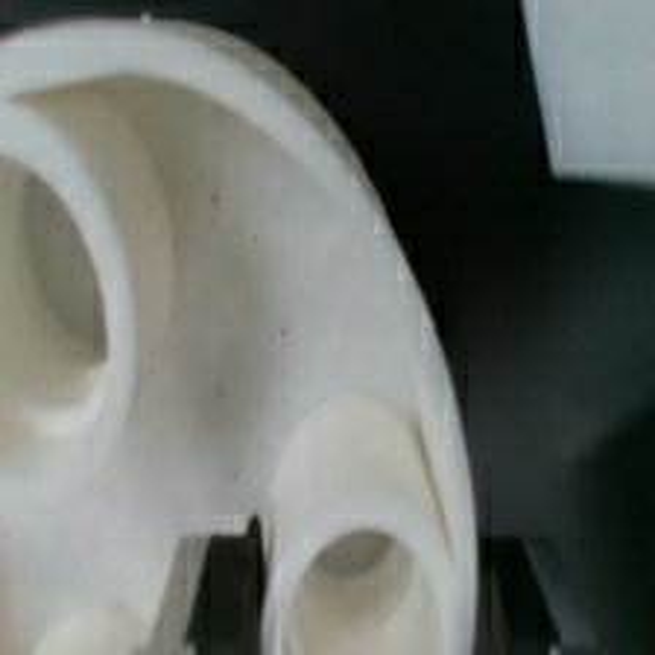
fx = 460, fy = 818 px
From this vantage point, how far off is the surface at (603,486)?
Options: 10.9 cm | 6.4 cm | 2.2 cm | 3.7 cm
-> 10.9 cm
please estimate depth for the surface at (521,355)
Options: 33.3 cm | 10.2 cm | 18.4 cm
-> 10.2 cm
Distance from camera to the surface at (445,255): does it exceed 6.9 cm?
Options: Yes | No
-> Yes
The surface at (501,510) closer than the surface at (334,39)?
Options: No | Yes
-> No
